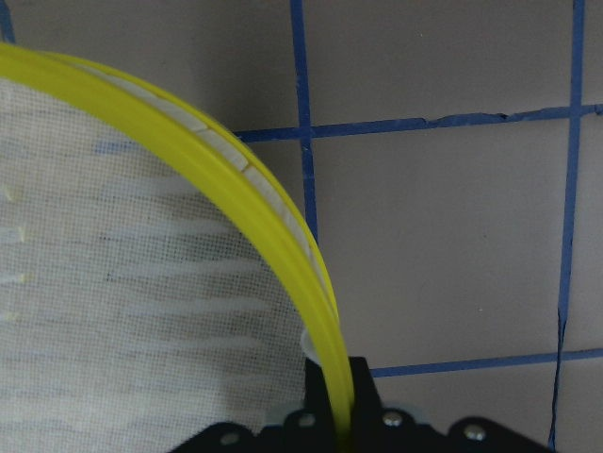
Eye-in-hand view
Along the camera's viewing axis, pixel (494, 353) is forty-four centimetres out.
Along the camera's viewing axis, pixel (341, 370) is twelve centimetres out.
Between pixel (147, 243) and pixel (459, 172), the one lying at greater depth is pixel (459, 172).
Compared with pixel (200, 412), pixel (271, 65) is farther from the lens by twenty-one centimetres.
